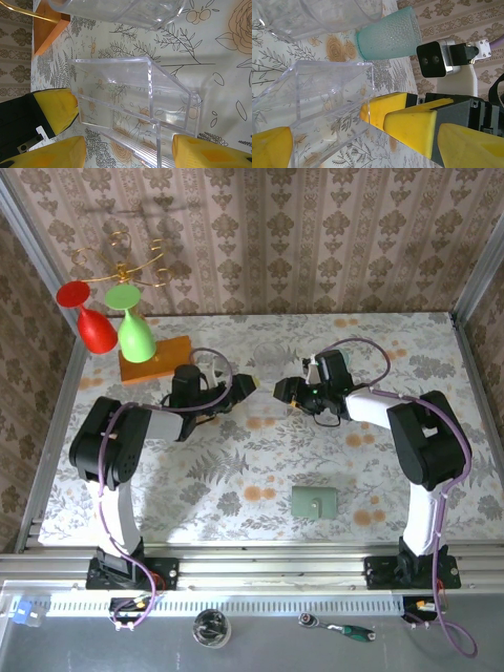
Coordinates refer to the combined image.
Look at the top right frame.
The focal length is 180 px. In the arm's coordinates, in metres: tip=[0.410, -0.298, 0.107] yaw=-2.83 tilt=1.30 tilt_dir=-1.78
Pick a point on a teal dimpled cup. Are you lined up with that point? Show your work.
Teal dimpled cup: at (390, 34)
Going straight down, the gripper lands at: (262, 146)
Gap right in the picture ≈ 0.110 m
Gap up in the picture ≈ 0.160 m
Picture right, in the arm's axes = (cos(yaw), sin(yaw)) = (cos(-2.83), sin(-2.83)) = (-0.952, -0.307)
Picture up, in the arm's axes = (-sin(yaw), cos(yaw)) = (0.307, -0.952)
Move = gap right × picture right + gap up × picture up = 0.110 × (-0.952, -0.307) + 0.160 × (0.307, -0.952) = (-0.056, -0.186) m
Goal = tip + move = (0.410, -0.298) + (-0.056, -0.186) = (0.354, -0.484) m
Length of the move = √((-0.056)² + (-0.186)²) = 0.194 m
Lined up (within 0.02 m)? 0.194 ≥ 0.02, so no
